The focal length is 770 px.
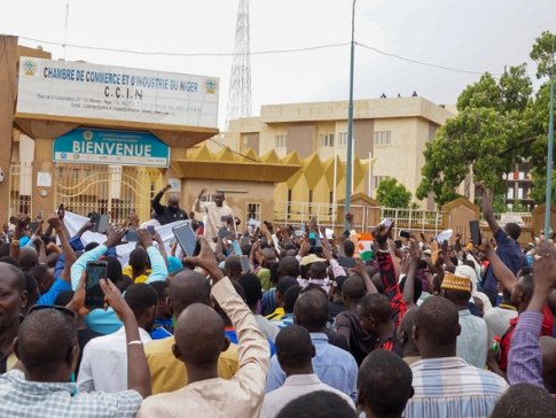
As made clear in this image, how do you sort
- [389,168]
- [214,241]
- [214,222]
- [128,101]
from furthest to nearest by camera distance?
[389,168], [128,101], [214,222], [214,241]

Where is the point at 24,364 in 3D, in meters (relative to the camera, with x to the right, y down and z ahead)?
(-0.95, 0.58, 2.89)

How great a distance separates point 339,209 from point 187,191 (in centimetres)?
723

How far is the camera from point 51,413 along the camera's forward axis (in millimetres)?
2735

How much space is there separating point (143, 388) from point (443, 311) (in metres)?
1.44

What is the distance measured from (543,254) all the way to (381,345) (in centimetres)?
181

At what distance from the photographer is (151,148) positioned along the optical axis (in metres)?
25.5

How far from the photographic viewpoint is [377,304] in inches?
196

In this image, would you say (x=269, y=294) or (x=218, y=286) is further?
(x=269, y=294)

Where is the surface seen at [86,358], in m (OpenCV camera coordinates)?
(-0.95, 0.74, 3.83)

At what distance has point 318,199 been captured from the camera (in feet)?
141

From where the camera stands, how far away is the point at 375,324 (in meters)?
5.03

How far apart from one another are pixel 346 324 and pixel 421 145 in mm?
48474

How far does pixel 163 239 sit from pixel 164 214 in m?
1.11

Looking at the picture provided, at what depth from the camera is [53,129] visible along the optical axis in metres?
24.2

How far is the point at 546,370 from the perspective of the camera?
3.80 m

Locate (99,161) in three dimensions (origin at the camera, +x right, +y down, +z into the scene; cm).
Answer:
(-578, -154, 2495)

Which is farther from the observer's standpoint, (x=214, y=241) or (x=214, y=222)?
(x=214, y=222)

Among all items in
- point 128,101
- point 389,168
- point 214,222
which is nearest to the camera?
point 214,222

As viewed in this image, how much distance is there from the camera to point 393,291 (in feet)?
21.8

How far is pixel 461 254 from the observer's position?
12648 millimetres

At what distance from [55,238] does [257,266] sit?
290cm

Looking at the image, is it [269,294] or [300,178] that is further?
[300,178]
